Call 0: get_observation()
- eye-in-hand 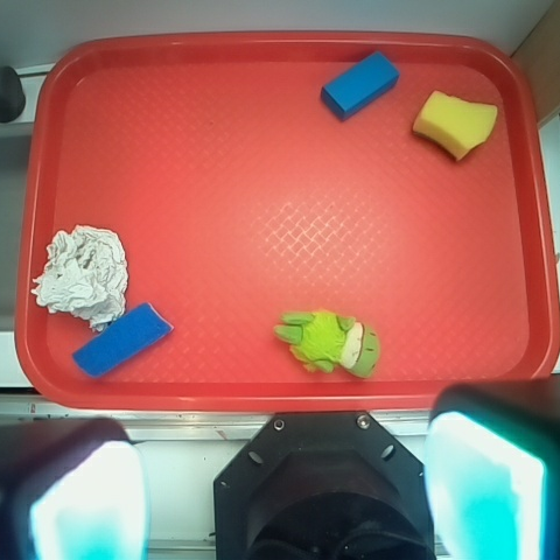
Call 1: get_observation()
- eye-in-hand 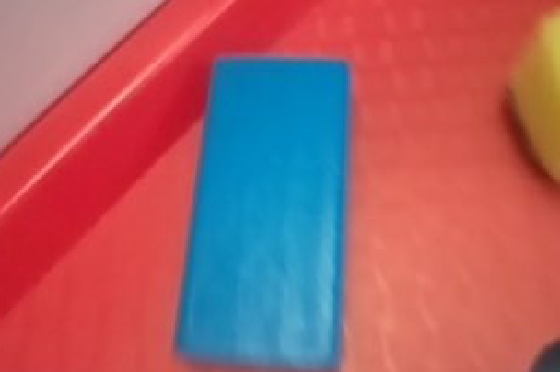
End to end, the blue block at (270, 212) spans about 7 cm.
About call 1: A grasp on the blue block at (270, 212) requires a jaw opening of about 3 cm.
